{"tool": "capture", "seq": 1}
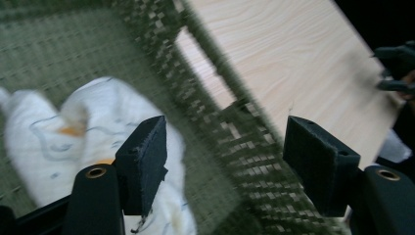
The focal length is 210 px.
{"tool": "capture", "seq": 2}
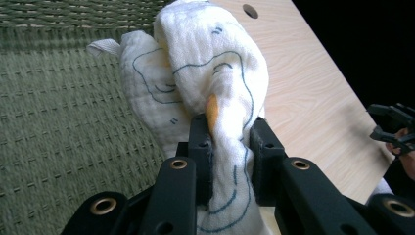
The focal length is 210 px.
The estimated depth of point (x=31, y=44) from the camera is 25.8 centimeters.
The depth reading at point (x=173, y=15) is 10.6 centimeters.
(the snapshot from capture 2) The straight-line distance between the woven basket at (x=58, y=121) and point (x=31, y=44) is 10.8 centimeters.
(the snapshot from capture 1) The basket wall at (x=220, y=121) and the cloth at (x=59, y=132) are 14.7 centimeters apart.
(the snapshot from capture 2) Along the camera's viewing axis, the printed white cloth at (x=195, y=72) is 10.1 centimeters out.
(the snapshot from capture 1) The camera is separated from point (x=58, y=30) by 23.4 centimeters.
